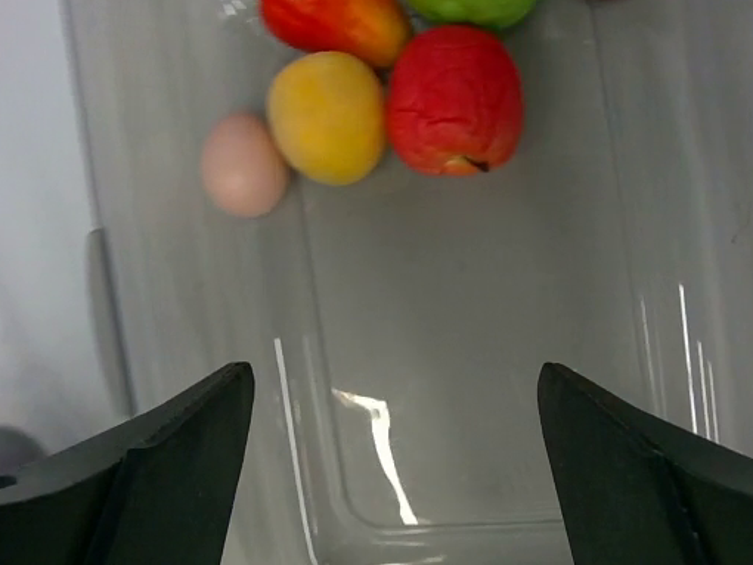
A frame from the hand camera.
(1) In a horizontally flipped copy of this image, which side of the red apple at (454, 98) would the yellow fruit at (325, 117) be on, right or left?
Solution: right
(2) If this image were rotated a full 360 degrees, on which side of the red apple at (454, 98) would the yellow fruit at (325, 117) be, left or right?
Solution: left
